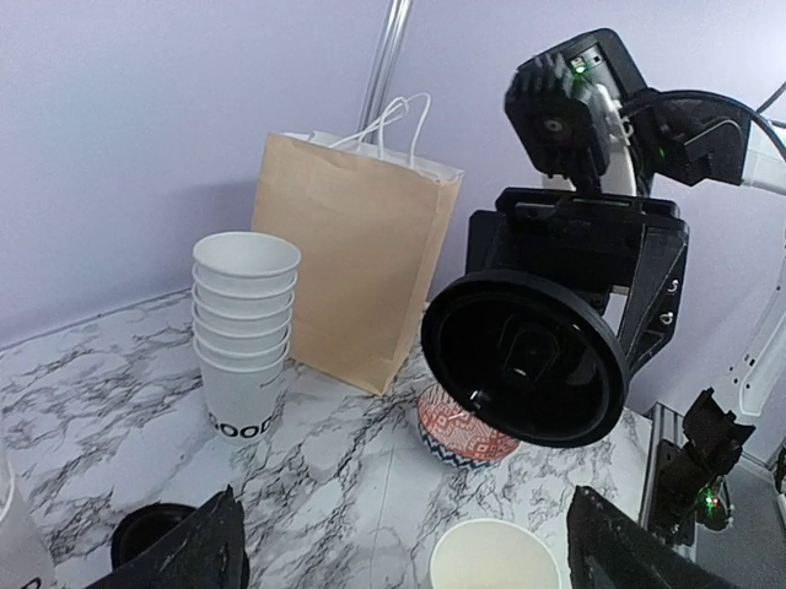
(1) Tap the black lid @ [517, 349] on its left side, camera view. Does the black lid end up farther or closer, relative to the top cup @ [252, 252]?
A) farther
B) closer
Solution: A) farther
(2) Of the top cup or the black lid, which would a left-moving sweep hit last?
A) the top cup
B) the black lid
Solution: A) the top cup
